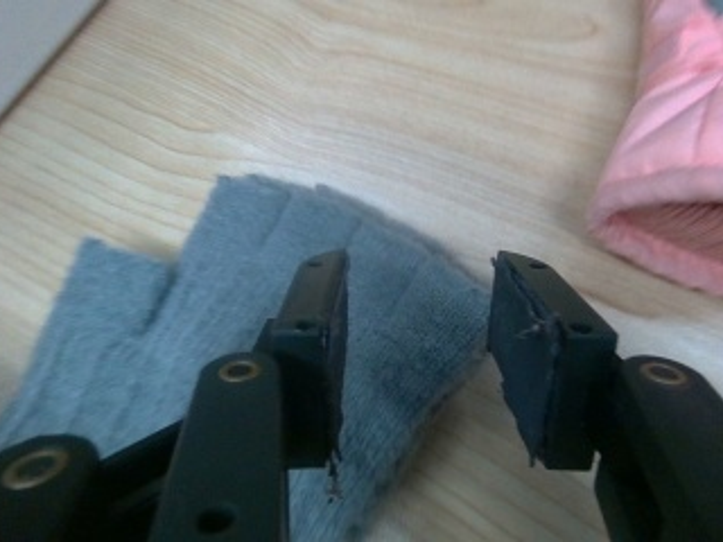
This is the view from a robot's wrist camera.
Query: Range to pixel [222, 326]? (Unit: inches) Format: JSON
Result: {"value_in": 5.1}
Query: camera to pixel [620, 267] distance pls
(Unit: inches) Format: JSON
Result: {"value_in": 5.5}
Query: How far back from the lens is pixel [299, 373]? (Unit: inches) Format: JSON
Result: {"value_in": 2.9}
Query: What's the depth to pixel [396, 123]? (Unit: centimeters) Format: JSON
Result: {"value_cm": 17.0}
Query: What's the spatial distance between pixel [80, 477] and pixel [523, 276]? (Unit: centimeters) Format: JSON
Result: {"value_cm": 7.4}
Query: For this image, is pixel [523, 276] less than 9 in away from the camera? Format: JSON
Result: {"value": true}
